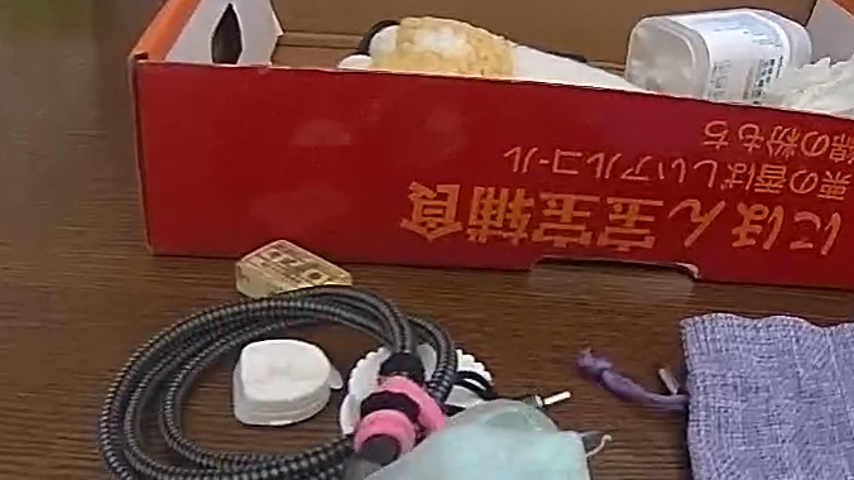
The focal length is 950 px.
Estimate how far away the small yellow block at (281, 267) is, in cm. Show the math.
Actual size ≈ 3.0 cm
Endpoints: (235, 274), (327, 261)
Apparent size = √((327 - 235)² + (274 - 261)²) = 93 px
Depth = focal length · actual size / apparent size = 950 · 3.0 / 93 = 30.6 cm
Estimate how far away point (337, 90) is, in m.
0.28
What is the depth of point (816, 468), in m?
0.24
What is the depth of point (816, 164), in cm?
30.3
